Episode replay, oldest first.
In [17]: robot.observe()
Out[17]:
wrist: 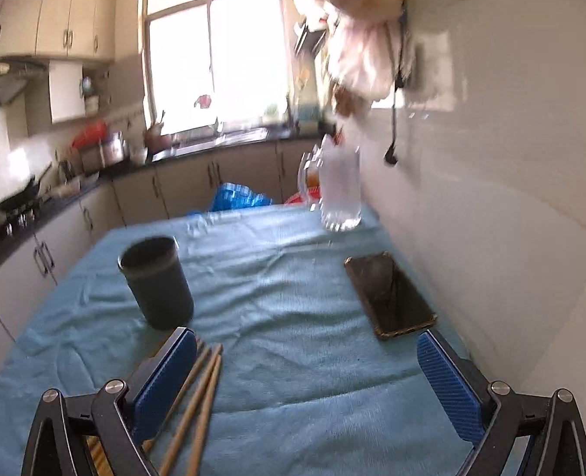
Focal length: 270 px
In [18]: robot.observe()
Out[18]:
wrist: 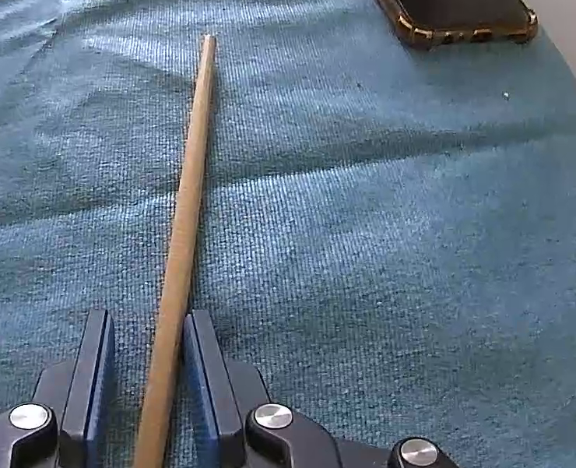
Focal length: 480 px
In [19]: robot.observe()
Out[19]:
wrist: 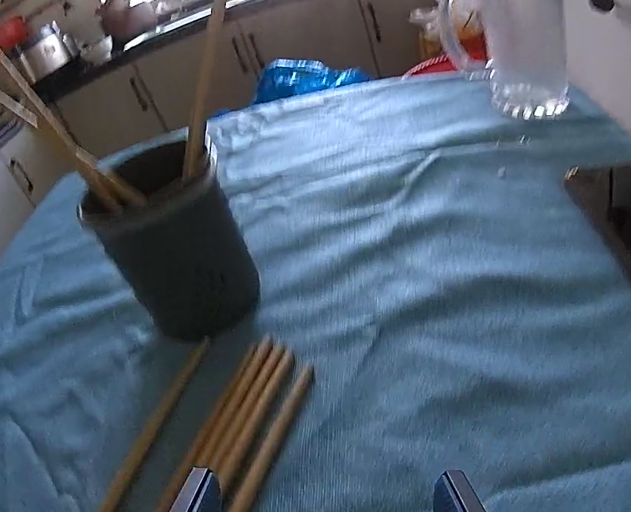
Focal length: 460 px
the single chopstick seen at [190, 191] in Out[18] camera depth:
14.7 cm
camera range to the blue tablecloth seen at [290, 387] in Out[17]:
22.4 cm
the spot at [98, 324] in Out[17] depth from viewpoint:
30.7 cm
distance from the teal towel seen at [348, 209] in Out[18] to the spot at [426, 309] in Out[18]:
4.0 cm
